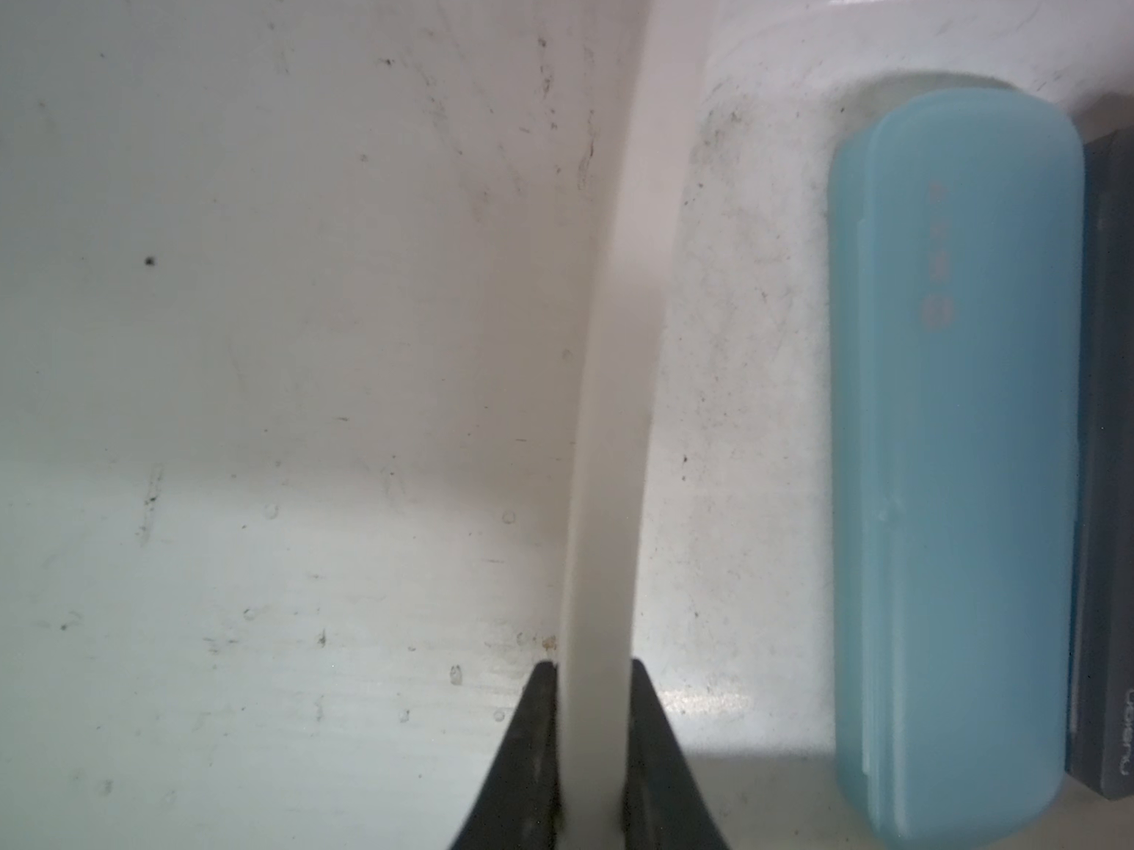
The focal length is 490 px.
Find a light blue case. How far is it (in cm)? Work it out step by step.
Position in the image: (956, 184)
Edge pixels: (835, 469), (1076, 469)
Size in pixels = 1076 - 835 = 241 px
Physical size ≈ 7.1 cm
Depth = focal length × physical size / size in pixels = 490 × 7.1 / 241 = 14.4 cm
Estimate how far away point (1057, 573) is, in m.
0.149
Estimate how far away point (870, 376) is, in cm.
13.8
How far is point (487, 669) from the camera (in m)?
0.142
